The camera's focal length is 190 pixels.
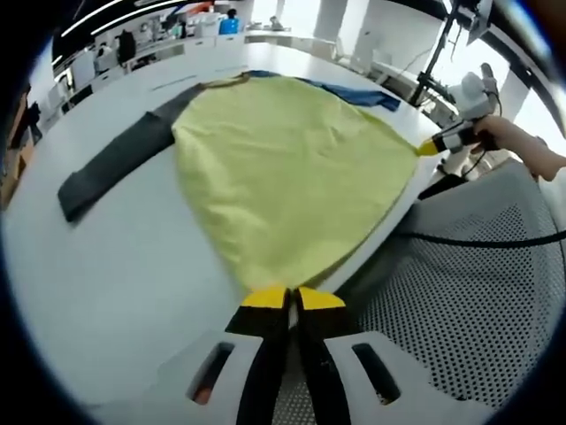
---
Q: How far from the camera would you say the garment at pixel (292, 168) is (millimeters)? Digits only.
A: 204
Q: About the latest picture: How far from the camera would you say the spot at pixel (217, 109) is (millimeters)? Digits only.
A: 261
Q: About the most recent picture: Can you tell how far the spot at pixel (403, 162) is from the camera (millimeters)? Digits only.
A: 254
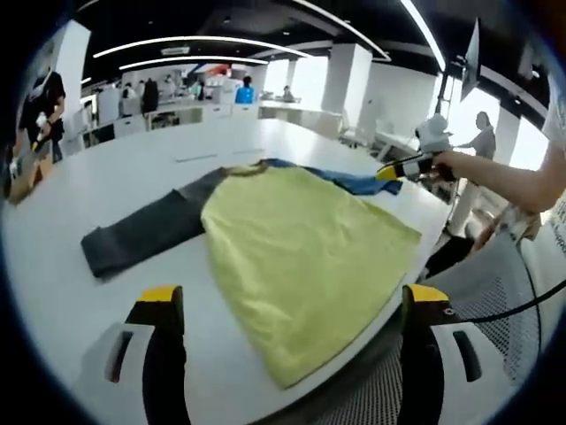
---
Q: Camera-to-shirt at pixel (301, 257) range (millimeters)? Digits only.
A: 254
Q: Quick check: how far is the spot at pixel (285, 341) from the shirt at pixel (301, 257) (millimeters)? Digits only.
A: 122
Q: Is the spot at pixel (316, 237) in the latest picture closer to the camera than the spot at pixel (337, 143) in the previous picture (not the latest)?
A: no
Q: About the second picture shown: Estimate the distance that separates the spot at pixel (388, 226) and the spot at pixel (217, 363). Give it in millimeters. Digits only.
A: 364
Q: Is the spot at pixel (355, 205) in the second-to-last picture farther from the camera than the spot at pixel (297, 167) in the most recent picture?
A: no
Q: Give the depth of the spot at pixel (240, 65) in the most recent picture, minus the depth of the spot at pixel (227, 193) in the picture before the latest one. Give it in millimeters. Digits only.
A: 4576
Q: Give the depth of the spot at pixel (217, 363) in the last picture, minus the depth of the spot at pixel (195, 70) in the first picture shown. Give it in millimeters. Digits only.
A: -280
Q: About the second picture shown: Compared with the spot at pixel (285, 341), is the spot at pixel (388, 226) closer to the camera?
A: no
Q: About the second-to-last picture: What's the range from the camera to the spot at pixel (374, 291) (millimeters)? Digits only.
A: 139
